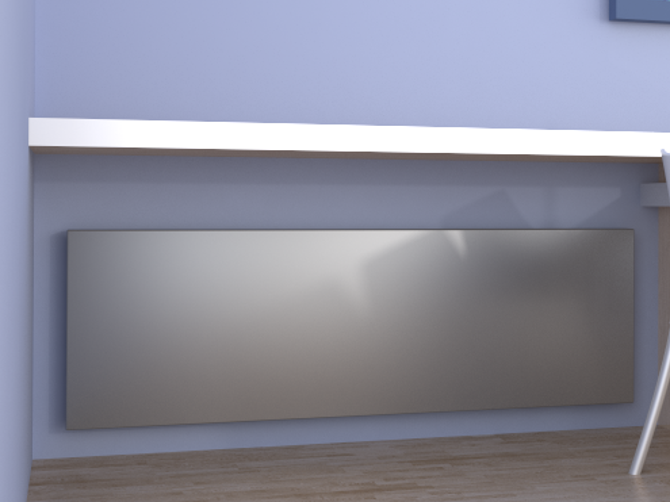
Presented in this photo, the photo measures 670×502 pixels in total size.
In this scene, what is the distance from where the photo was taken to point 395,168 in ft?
10.9

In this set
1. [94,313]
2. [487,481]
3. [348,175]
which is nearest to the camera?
[487,481]

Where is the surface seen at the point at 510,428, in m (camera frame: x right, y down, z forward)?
(0.50, 0.51, 3.43)

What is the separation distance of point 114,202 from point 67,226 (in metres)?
0.13

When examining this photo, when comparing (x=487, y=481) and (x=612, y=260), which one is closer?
(x=487, y=481)

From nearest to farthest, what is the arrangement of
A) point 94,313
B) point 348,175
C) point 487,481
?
point 487,481 → point 94,313 → point 348,175

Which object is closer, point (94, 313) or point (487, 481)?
point (487, 481)

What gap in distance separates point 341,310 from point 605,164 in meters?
0.91

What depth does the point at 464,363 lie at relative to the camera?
331cm

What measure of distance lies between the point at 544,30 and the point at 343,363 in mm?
1116

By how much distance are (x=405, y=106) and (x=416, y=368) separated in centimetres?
73

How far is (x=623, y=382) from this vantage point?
134 inches

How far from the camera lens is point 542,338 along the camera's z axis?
11.0ft

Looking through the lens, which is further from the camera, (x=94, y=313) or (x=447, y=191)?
(x=447, y=191)

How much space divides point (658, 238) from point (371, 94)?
0.97 m

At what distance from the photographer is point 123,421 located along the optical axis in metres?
3.12

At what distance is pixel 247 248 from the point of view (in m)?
3.17

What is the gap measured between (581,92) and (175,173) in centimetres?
119

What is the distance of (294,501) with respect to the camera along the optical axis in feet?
8.80

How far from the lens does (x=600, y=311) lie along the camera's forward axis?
3.39 meters

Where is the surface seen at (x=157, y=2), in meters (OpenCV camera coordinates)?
(-0.46, -0.66, 3.18)

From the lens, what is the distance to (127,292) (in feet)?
10.2

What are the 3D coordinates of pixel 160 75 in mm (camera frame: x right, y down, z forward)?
(-457, -464, 3188)
